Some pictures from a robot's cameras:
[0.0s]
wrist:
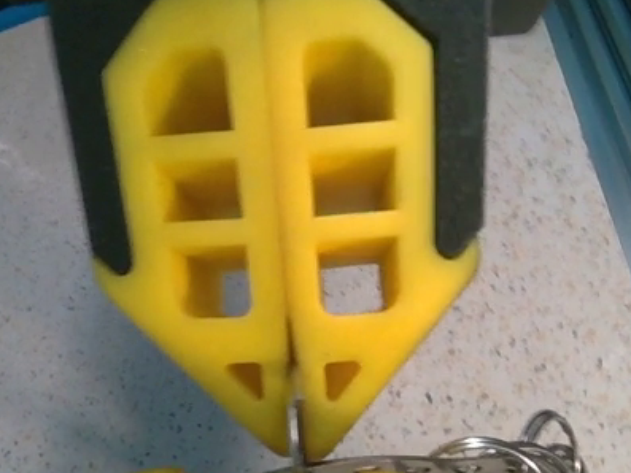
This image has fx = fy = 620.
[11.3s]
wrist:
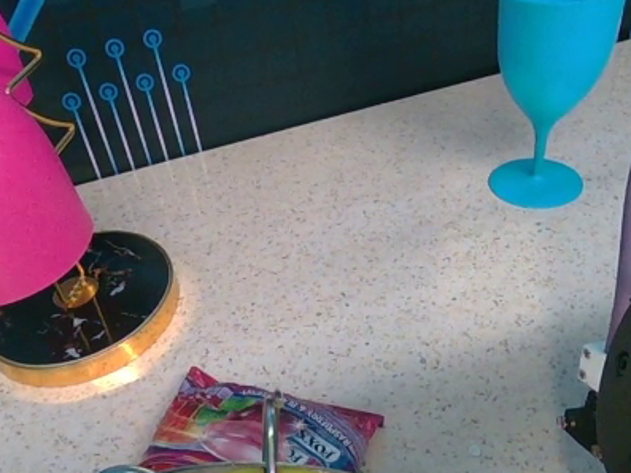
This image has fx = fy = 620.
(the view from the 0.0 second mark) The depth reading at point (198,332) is 0.080 m.
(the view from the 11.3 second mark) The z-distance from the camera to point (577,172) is 0.557 m.
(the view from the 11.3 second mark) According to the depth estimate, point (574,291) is 0.447 m from the camera.
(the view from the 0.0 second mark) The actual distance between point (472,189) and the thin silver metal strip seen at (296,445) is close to 0.041 m.
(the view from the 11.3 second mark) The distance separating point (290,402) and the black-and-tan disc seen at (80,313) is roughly 0.189 m.
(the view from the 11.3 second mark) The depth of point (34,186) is 0.273 m.
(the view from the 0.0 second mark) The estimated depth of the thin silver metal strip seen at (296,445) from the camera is 0.083 m.
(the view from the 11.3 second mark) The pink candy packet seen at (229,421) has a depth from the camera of 0.350 m.
